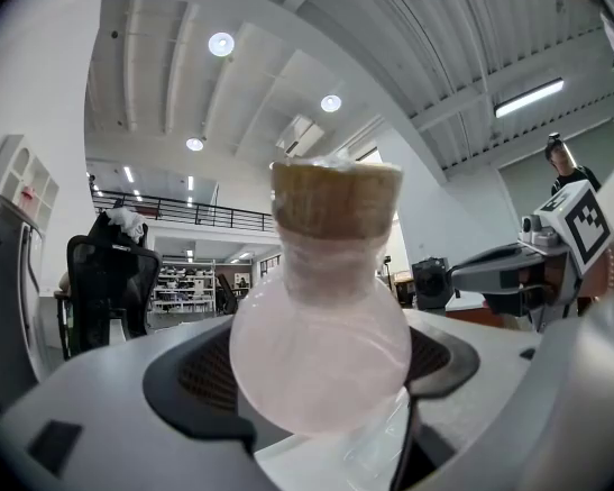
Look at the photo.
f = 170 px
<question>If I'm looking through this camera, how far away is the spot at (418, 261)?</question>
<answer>3.41 m</answer>
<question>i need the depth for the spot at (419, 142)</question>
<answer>1.78 m</answer>
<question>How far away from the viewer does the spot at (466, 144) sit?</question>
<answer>1.95 m</answer>
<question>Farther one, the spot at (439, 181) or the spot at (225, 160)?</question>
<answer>The spot at (225, 160)</answer>
